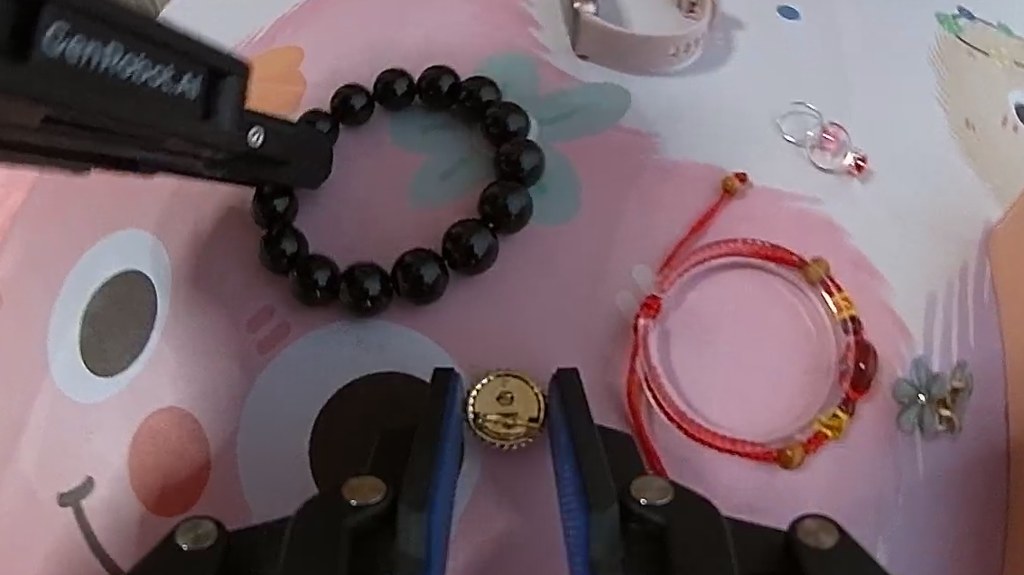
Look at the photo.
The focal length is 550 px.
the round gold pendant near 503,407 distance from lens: 128 millimeters.
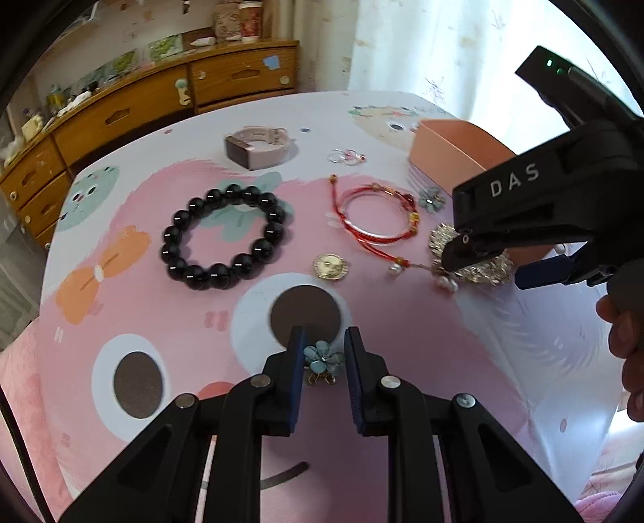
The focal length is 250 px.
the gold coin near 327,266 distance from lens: 157 millimeters.
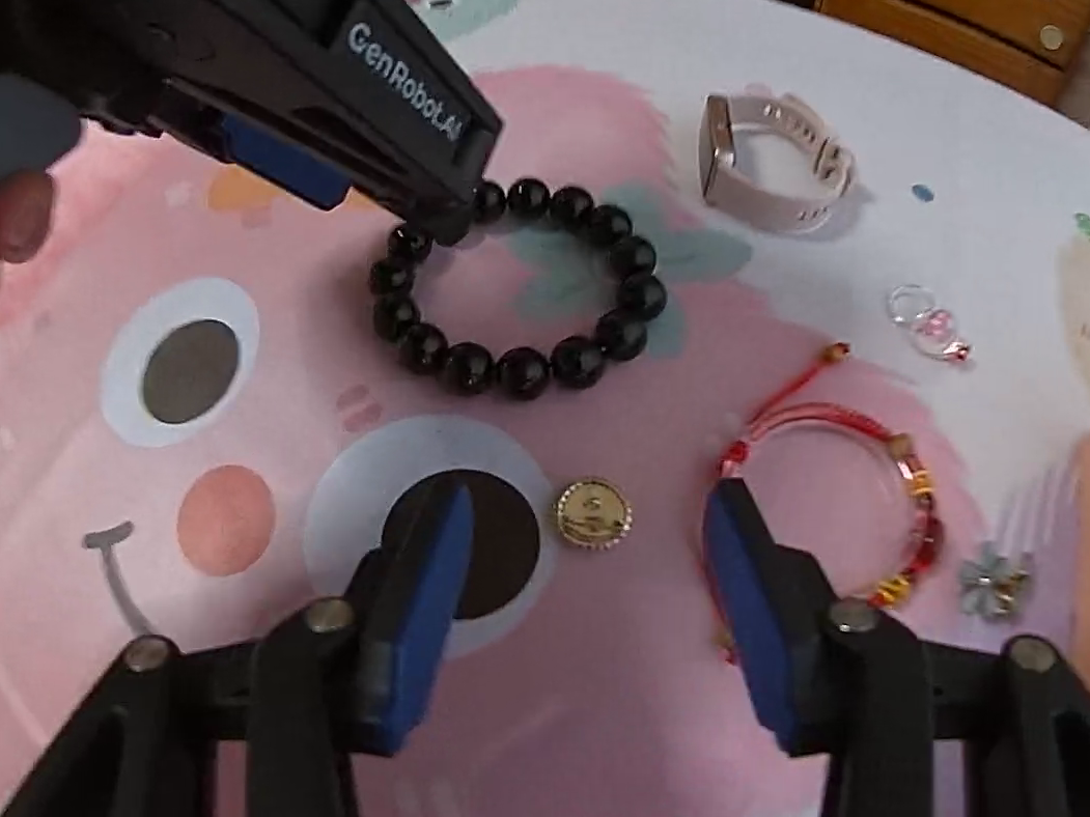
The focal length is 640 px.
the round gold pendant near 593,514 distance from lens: 158 millimeters.
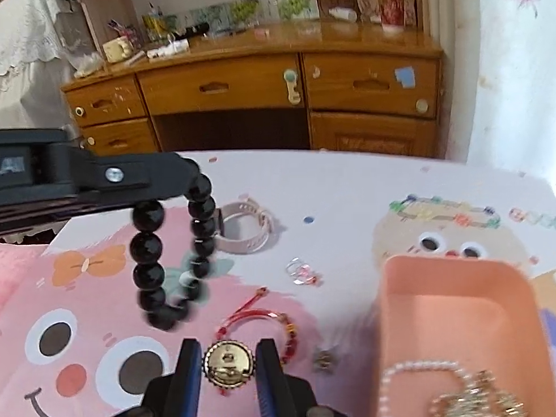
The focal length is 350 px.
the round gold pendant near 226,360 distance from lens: 129 millimeters.
